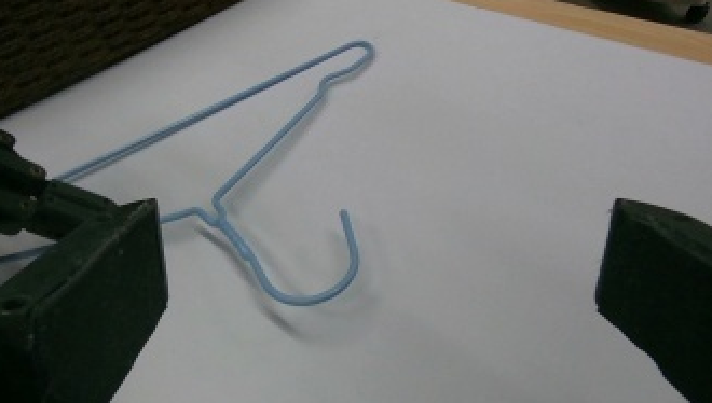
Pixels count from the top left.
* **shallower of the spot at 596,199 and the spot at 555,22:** spot at 596,199
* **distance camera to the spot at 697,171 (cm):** 27.6
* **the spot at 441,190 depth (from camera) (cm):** 27.7
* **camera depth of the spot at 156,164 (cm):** 30.8
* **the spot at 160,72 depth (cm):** 39.1
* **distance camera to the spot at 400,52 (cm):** 38.8
